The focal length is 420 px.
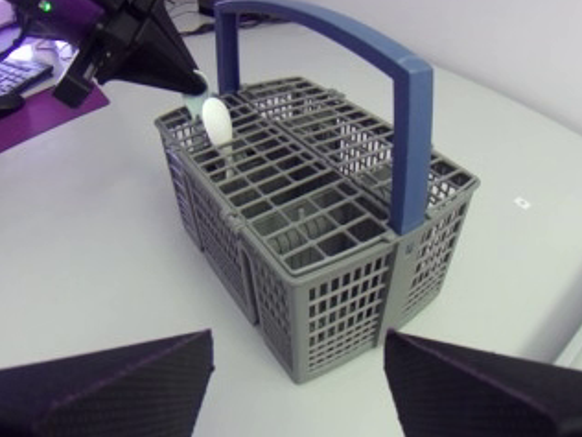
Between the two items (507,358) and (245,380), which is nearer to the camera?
(507,358)

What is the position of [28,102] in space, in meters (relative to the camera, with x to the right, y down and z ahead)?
(-0.554, -0.248, 0.735)

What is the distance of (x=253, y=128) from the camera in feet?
1.029

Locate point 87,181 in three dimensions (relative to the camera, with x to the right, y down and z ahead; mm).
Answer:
(-258, -48, 487)

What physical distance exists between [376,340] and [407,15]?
2.330ft

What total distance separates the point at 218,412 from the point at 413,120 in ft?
0.726

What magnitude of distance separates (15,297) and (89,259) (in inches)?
3.49

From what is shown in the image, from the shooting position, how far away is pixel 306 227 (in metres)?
0.232

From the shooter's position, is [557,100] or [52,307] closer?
[52,307]

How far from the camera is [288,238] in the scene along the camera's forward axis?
0.741 feet

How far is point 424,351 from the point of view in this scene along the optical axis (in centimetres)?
8.5

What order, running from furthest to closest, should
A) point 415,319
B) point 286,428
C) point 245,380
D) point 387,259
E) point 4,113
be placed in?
point 4,113
point 415,319
point 245,380
point 286,428
point 387,259

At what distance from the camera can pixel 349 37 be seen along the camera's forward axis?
190 millimetres

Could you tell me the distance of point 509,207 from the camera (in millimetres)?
414

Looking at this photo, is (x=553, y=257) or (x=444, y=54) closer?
(x=553, y=257)

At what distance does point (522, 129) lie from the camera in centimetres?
55.0

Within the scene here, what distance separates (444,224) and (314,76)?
526mm

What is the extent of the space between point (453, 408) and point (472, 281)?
300 mm

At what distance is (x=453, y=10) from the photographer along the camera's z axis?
0.662 m

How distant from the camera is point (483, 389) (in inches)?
2.37

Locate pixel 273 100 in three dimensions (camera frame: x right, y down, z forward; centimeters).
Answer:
(-1.5, -10.1, 34.8)

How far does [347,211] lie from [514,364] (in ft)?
0.566

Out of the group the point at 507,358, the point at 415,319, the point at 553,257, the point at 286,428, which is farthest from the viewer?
the point at 553,257
